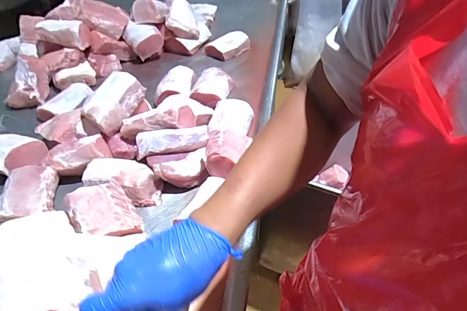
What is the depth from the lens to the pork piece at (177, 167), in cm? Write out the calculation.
Edge pixels: (146, 161), (205, 151)
True size parallel to the image plane ≈ 14.2 cm
Size in the image = sqrt((205 - 146)^2 + (161 - 151)^2) = 60 px
Focal length ≈ 330 px
Distance = focal length * true size / size in the image = 330 * 14.2 / 60 = 78.1 cm
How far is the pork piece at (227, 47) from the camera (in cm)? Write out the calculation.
Edge pixels: (208, 56), (248, 36)
True size parallel to the image plane ≈ 17.4 cm
Size in the image = sqrt((248 - 208)^2 + (56 - 36)^2) = 45 px
Distance = focal length * true size / size in the image = 330 * 17.4 / 45 = 127.6 cm
